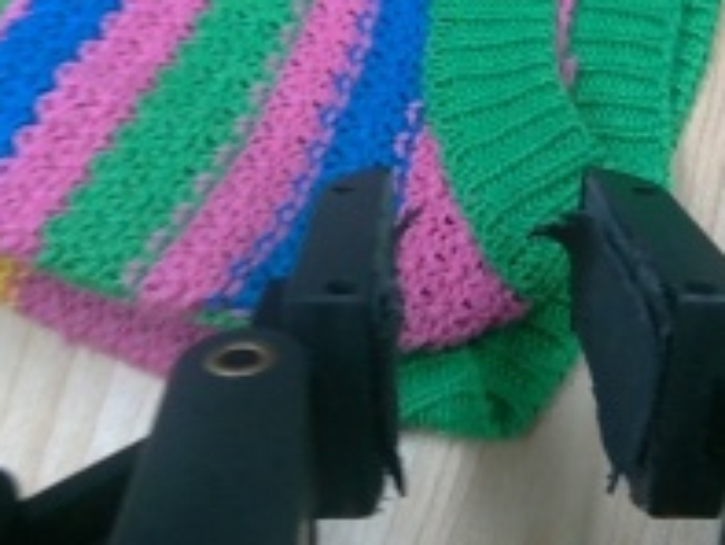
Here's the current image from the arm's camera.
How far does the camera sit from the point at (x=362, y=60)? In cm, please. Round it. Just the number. 13
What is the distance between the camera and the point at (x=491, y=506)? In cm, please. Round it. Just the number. 12
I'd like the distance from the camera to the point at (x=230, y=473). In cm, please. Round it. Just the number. 6
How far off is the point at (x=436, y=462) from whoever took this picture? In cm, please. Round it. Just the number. 13
